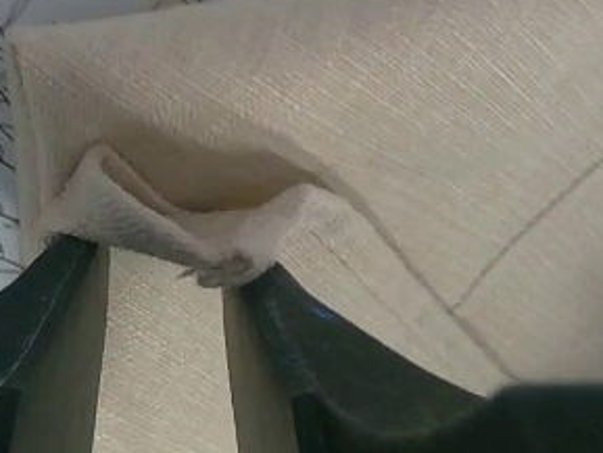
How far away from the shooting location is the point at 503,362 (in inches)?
10.79

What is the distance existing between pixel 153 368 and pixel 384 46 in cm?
8.0

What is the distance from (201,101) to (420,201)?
73mm

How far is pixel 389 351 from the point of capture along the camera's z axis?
0.305 feet

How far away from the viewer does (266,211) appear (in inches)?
6.18

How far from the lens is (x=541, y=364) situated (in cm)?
28.9

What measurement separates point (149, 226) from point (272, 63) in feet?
0.112

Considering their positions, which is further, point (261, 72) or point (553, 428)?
point (261, 72)

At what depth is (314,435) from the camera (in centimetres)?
6.3

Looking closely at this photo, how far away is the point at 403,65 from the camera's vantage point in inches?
5.94

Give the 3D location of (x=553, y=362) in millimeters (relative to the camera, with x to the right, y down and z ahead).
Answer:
(82, 44, 294)

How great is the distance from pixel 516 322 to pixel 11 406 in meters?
0.213

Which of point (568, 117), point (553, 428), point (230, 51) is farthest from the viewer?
point (568, 117)

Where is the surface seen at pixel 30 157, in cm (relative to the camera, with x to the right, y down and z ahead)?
(-4.7, -1.2, 13.7)

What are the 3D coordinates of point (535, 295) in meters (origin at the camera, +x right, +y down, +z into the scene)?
(0.067, 0.019, 0.255)

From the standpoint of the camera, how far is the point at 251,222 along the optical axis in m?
0.147

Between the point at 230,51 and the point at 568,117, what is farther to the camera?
the point at 568,117

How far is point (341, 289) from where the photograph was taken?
0.197 meters

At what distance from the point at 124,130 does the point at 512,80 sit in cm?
8.2

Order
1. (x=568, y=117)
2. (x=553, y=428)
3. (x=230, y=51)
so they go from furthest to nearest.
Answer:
(x=568, y=117) > (x=230, y=51) > (x=553, y=428)

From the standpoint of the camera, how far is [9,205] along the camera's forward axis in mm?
150
